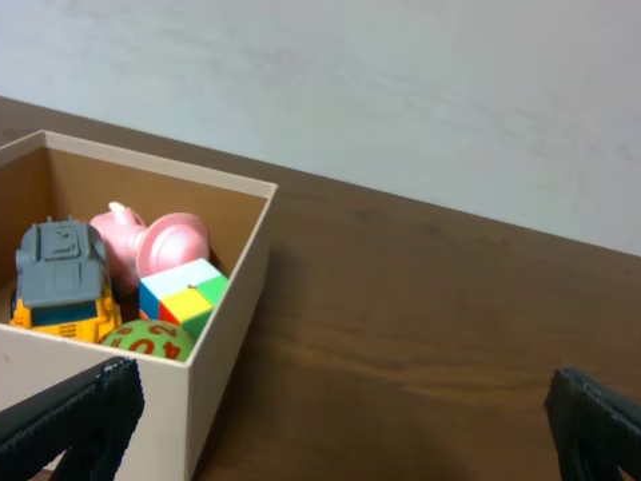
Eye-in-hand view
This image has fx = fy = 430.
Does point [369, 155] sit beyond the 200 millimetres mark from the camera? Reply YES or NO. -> YES.
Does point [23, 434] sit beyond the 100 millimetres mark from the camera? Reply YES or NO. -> NO.
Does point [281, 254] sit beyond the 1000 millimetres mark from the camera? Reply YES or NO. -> NO.
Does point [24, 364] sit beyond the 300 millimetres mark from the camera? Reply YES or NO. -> NO.
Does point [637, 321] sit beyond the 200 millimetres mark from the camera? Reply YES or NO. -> YES.
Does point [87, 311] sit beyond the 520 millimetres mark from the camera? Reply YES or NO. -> NO.
